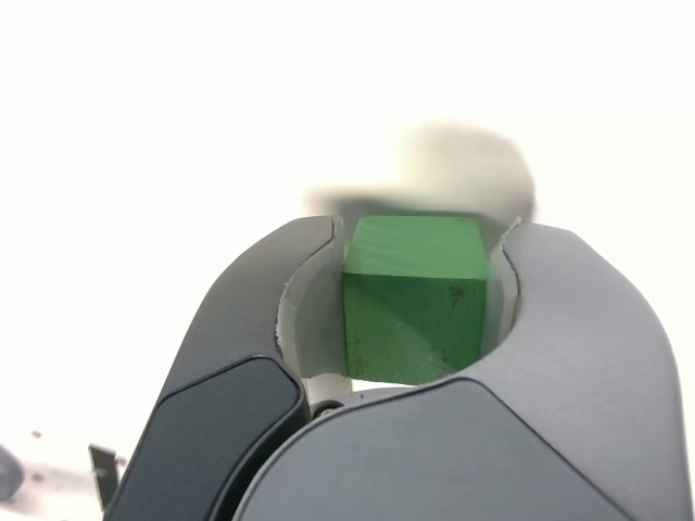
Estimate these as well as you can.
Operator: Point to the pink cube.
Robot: no pink cube in view
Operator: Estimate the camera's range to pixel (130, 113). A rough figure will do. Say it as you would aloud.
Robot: six inches
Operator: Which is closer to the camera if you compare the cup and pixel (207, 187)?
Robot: no cup visible
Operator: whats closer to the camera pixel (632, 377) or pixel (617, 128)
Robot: pixel (632, 377)
